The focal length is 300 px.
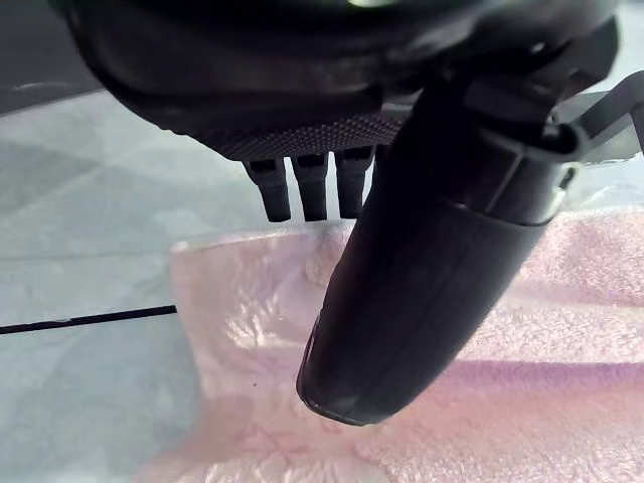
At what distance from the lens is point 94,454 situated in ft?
0.69

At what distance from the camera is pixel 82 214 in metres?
0.25

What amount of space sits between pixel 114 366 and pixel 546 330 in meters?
0.28

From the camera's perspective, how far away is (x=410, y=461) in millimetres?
145

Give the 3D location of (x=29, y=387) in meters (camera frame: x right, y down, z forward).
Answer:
(-0.228, 0.099, 0.222)

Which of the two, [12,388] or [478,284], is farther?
[12,388]

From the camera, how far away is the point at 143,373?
0.22 metres

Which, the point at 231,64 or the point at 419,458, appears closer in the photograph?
the point at 231,64

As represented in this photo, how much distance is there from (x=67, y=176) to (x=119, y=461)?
0.740 ft

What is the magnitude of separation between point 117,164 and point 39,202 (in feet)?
0.23

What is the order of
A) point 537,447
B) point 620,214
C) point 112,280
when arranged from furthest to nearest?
point 112,280
point 620,214
point 537,447

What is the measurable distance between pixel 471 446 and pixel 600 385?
7.0 cm

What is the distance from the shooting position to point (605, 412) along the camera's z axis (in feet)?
0.47

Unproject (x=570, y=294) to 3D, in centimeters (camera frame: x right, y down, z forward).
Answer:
(12.1, 2.1, 16.0)

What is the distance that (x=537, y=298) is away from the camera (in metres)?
0.16

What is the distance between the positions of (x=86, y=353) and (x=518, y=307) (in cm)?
28.9

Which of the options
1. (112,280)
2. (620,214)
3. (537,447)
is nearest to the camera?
(537,447)

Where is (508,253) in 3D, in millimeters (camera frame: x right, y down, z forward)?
(27, 0, 49)

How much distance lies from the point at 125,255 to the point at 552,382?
0.953ft

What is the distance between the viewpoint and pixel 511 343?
0.16m

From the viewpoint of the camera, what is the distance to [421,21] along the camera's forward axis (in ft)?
0.13

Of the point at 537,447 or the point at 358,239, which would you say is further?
the point at 537,447

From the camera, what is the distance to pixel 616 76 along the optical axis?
259 millimetres
